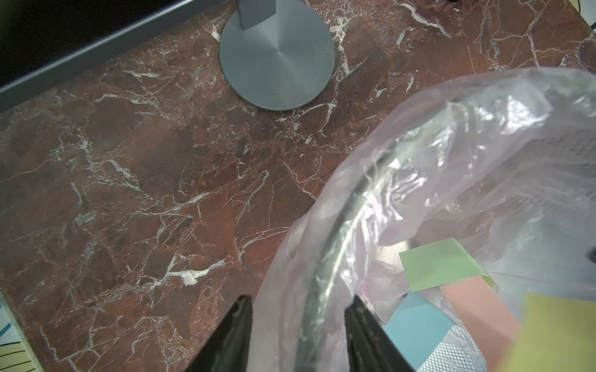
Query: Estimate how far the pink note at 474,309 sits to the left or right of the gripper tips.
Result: 15.6 cm to the right
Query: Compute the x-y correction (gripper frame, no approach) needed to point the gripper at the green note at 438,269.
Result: 13.5 cm to the right, 6.9 cm down
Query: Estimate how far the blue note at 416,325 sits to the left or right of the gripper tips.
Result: 13.5 cm to the right
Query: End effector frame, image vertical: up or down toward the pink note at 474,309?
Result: down
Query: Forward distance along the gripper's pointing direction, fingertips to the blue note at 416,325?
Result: 8.1 cm
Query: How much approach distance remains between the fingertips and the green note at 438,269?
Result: 8.1 cm
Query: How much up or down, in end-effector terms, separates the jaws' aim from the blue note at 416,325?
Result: 15.3 cm down
